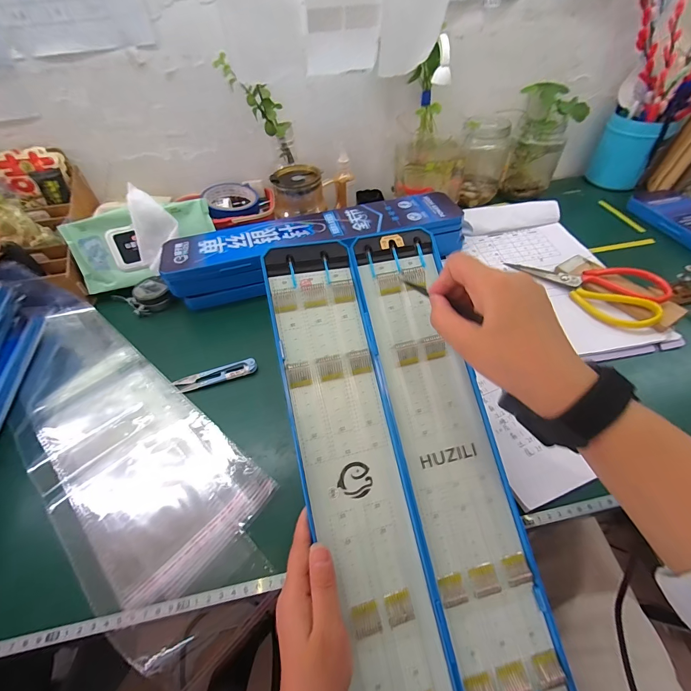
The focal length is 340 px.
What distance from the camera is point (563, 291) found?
1.636 feet

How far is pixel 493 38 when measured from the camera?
555 mm

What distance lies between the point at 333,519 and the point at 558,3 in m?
0.823

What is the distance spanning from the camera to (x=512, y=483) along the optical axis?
320mm

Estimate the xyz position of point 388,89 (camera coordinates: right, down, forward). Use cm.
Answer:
(7.0, -41.2, 55.0)

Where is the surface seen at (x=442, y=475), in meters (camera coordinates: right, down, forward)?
(0.087, 0.116, 0.306)

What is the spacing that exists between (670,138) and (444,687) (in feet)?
3.018

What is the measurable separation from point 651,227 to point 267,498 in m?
0.761

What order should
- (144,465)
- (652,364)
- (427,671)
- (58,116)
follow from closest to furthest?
(427,671), (144,465), (652,364), (58,116)

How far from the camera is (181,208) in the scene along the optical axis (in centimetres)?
52.5

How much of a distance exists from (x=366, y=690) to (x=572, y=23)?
93.7 cm

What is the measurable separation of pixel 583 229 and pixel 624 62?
0.303 metres

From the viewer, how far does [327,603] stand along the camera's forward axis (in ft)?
0.810

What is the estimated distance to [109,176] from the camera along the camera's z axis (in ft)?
1.873

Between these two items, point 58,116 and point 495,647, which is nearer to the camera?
point 495,647

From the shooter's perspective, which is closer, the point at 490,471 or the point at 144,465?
the point at 490,471

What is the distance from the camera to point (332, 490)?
0.943 ft

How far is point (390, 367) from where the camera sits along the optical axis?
324 millimetres

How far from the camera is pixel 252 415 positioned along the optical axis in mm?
390

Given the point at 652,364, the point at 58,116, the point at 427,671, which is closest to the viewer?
the point at 427,671

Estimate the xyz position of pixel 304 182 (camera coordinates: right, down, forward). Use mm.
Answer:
(-64, -256, 538)

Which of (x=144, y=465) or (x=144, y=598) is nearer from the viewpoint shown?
(x=144, y=598)

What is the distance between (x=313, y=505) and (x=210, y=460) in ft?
0.429
